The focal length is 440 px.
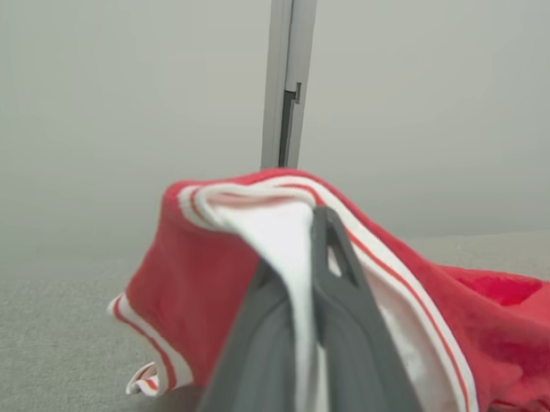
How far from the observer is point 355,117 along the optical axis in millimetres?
739

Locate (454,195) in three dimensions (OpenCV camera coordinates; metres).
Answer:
(0.355, -0.021, 0.833)

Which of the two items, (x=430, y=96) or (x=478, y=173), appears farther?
(x=478, y=173)

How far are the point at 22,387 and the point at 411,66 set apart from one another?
2.207 feet

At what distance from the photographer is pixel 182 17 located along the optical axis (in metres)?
0.630

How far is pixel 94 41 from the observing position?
62.6cm

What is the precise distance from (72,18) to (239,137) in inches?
11.20

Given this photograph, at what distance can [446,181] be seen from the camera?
817 mm

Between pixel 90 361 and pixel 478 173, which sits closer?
pixel 90 361

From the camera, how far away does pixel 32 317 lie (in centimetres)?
37.3

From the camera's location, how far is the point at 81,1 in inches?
23.74

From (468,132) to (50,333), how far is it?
28.40 inches

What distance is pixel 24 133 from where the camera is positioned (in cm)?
66.5

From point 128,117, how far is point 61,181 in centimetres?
14.7

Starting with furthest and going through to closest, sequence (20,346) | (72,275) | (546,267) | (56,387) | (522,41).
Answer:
(522,41)
(546,267)
(72,275)
(20,346)
(56,387)

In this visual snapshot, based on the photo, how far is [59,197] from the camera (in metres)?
0.713

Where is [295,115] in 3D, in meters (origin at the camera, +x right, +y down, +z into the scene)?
(0.035, -0.153, 0.725)
